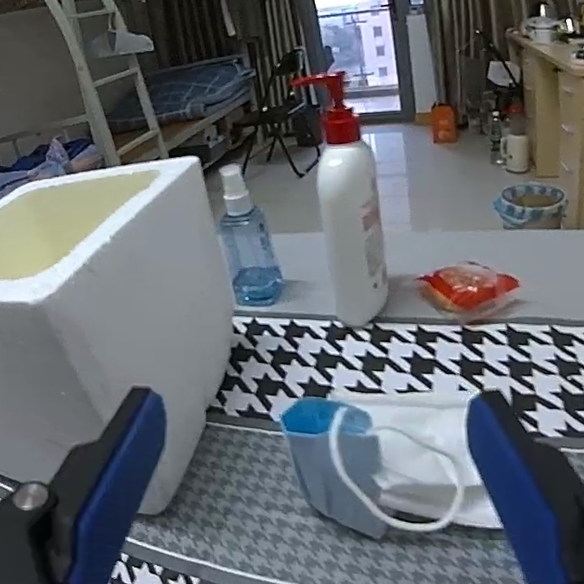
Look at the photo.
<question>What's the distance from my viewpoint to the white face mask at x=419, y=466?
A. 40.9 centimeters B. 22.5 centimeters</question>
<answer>B.</answer>
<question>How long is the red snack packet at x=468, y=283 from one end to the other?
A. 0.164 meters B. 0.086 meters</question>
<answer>B.</answer>
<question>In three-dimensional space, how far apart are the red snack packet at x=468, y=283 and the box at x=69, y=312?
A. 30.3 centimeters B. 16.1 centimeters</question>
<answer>A.</answer>
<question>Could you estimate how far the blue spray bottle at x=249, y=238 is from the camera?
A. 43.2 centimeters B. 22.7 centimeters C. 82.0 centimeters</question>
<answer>A.</answer>
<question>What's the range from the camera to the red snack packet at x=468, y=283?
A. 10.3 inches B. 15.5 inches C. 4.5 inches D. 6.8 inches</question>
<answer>B.</answer>
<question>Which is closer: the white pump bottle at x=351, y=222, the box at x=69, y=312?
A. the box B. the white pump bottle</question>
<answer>A.</answer>
